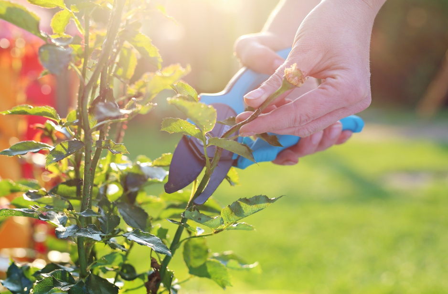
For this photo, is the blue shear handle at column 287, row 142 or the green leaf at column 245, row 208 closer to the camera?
The green leaf
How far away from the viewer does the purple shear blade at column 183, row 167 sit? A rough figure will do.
544 millimeters
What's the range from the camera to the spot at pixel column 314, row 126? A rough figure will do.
565 millimeters
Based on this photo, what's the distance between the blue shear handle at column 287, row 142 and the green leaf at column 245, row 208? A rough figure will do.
217 millimeters
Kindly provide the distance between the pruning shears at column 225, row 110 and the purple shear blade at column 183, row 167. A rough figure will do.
101 millimeters
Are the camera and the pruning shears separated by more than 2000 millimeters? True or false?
False
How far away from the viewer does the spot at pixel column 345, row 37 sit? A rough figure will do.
538 millimeters
